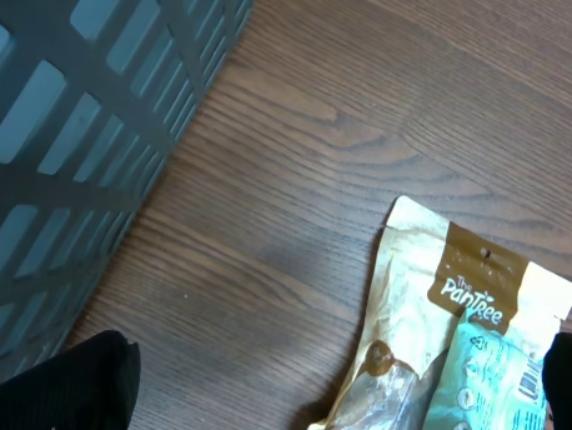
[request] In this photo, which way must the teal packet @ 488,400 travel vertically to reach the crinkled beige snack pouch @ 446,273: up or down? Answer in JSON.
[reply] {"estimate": "up"}
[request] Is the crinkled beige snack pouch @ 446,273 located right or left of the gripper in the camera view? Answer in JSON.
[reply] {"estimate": "right"}
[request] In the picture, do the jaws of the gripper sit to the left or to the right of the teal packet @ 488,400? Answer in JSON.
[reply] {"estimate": "left"}
